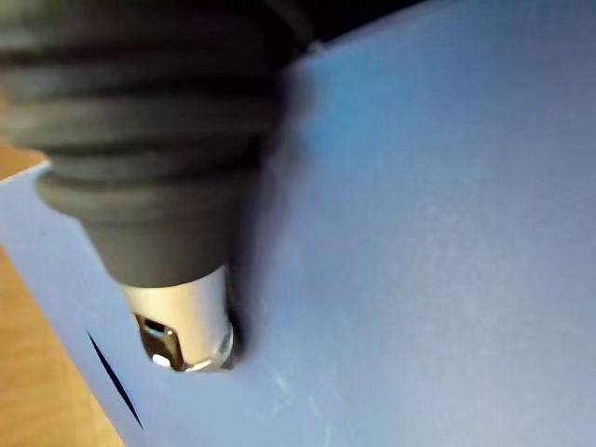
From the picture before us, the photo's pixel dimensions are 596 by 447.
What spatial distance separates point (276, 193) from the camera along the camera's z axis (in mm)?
71

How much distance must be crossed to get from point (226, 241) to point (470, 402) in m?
0.072

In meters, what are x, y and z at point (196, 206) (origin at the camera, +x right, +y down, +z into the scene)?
(-0.021, -0.006, 0.062)

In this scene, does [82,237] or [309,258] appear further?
[82,237]

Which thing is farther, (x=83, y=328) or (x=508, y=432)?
(x=83, y=328)

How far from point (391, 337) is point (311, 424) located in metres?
0.071

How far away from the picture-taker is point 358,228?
64mm

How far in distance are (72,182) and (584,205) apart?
0.306 ft

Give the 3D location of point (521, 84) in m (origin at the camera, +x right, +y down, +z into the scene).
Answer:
(0.035, -0.023, 0.042)

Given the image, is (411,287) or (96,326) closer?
(411,287)

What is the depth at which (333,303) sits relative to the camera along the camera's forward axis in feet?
0.245

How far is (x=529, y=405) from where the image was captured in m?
0.059

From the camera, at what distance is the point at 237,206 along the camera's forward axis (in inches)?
2.88

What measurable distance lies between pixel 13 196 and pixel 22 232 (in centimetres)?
3.0

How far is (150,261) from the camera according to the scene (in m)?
0.069

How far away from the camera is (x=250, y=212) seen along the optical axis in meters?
0.078

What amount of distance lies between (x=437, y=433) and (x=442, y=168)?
7.4cm

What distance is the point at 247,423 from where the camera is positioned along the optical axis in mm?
143

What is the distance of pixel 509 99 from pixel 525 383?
0.056 meters

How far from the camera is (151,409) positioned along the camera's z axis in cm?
18.3

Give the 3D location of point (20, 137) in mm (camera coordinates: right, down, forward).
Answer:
(-53, -19, 54)

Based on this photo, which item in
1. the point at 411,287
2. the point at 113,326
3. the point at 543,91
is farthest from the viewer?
the point at 113,326

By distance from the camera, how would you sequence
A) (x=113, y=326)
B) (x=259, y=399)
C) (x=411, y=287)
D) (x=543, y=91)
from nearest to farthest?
1. (x=543, y=91)
2. (x=411, y=287)
3. (x=259, y=399)
4. (x=113, y=326)
